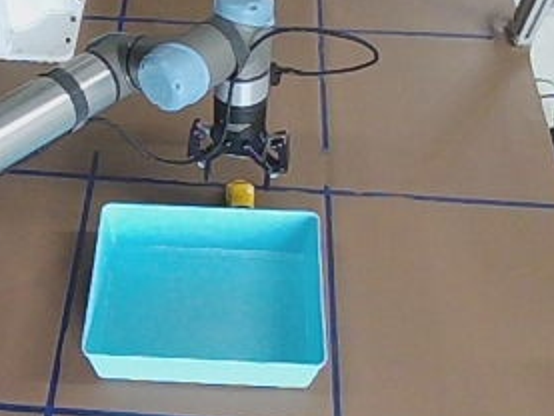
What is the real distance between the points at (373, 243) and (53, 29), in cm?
73.9
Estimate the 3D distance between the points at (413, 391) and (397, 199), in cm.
33.3
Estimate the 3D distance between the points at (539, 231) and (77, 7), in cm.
94.0
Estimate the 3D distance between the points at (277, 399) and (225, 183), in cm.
37.4
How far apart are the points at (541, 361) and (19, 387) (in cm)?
74.8
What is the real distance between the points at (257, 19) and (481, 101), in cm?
65.0
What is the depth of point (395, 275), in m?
1.150
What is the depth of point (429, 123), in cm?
132.8
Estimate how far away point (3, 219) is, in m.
1.205
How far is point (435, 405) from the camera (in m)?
1.030
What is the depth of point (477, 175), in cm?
126.2
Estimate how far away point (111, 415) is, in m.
1.019
